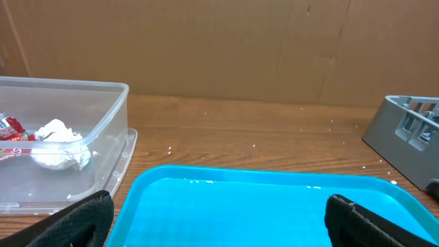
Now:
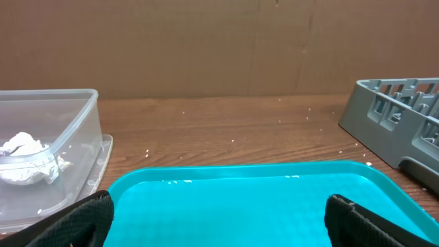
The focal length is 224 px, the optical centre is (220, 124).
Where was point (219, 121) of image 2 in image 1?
[240, 125]
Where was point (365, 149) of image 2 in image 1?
[390, 167]
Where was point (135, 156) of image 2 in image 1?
[158, 152]
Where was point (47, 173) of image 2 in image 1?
[78, 160]
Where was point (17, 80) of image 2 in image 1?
[52, 70]
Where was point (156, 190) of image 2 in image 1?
[178, 187]
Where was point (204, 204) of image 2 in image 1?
[224, 206]
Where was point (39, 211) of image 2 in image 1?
[68, 196]
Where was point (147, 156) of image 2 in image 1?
[169, 153]
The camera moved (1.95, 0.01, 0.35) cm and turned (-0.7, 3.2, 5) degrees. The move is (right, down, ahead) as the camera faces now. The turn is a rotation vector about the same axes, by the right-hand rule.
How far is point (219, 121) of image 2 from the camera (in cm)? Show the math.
In image 1: (240, 125)
Lens distortion: small
Corrected for the turn = (240, 125) rotated by (0.7, -3.2, -5) degrees = (227, 121)
Shift in x = 227 − 219 = 8 px, too small to triangulate
Estimated depth ≈ 50.4 cm
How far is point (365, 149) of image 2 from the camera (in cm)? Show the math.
In image 1: (390, 167)
Lens distortion: small
Corrected for the turn = (390, 167) rotated by (0.7, -3.2, -5) degrees = (374, 149)
Shift in x = 374 − 365 = 9 px, too small to triangulate
Estimated depth ≈ 43.4 cm
